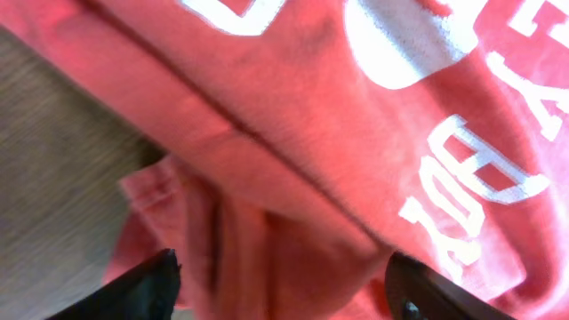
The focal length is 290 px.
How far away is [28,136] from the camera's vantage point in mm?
115

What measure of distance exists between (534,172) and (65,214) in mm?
201

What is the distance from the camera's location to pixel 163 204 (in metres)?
0.11

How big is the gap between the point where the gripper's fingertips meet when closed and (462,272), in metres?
0.09

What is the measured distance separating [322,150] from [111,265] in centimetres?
11.2

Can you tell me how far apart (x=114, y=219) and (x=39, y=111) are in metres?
0.05

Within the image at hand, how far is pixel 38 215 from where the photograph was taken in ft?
0.40

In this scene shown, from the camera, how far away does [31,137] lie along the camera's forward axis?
116 mm

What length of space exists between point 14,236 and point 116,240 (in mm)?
38

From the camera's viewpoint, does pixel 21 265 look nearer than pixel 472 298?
No

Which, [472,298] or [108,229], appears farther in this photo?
[108,229]

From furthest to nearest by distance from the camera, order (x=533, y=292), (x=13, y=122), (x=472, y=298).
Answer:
(x=533, y=292)
(x=13, y=122)
(x=472, y=298)

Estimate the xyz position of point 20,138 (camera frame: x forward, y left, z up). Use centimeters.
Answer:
(11.5, 10.5, 0.8)

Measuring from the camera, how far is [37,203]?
0.395ft

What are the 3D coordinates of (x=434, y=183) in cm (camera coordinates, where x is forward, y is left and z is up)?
(11.8, -6.2, -1.0)

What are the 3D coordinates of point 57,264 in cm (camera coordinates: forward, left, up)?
(12.6, 9.9, -4.7)

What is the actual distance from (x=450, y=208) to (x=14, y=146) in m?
0.18

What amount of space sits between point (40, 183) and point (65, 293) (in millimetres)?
52

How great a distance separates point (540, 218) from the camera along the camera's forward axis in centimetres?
12.3

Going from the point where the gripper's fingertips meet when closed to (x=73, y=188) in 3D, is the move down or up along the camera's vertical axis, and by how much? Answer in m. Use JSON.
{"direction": "up", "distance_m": 0.022}

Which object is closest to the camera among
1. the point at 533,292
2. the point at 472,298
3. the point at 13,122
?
the point at 472,298

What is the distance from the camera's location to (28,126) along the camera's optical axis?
11.5cm

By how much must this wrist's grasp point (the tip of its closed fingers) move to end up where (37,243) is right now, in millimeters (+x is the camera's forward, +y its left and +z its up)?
(28, 105, -1)

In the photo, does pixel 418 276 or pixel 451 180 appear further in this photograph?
pixel 451 180

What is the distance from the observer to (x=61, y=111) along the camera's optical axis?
11.7cm

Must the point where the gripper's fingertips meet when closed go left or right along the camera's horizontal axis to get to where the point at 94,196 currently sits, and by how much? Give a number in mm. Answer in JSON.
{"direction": "left", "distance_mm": 82}

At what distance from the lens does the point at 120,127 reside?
0.12m
